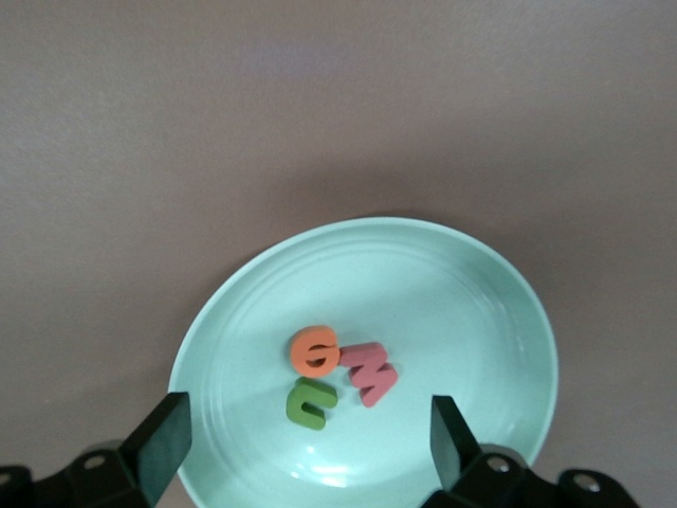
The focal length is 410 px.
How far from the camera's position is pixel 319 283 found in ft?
0.67

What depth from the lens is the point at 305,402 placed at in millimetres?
221

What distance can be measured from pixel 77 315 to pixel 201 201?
0.276ft

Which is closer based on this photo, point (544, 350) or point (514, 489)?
point (514, 489)

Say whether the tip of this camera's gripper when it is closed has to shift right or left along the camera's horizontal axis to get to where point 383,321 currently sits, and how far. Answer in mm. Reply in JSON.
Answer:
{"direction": "right", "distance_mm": 33}

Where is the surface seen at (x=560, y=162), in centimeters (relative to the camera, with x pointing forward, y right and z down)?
(21.4, 11.5, -4.9)

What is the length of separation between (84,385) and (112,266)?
2.62 inches

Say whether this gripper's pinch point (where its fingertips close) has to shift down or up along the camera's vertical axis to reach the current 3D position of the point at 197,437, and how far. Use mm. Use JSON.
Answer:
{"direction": "down", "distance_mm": 32}

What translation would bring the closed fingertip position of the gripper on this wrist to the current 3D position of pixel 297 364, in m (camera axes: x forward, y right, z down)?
(0.044, -0.011, -0.004)

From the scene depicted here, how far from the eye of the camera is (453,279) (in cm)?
21.1

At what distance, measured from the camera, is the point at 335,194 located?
20.3 cm

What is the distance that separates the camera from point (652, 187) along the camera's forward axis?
0.735ft

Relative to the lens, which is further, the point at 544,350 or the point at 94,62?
the point at 544,350

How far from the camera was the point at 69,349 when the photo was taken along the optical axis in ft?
0.67

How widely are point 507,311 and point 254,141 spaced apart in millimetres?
154

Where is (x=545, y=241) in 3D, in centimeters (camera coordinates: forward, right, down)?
(22.3, 11.2, -0.8)

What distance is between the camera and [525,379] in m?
0.22

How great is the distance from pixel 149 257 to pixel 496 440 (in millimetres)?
214

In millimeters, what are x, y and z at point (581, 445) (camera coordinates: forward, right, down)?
(258, 153, 121)

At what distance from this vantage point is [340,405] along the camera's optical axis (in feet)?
0.74

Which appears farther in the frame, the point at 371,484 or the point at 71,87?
the point at 371,484

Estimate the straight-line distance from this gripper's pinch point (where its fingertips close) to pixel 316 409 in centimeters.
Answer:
6.3

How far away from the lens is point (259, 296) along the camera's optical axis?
199 mm

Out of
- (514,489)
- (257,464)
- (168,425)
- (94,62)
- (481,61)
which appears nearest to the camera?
(514,489)

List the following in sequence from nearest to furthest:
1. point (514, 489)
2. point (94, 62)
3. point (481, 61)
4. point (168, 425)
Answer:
point (514, 489)
point (168, 425)
point (94, 62)
point (481, 61)

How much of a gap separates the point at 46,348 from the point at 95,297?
0.04m

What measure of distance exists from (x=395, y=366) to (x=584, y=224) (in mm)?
130
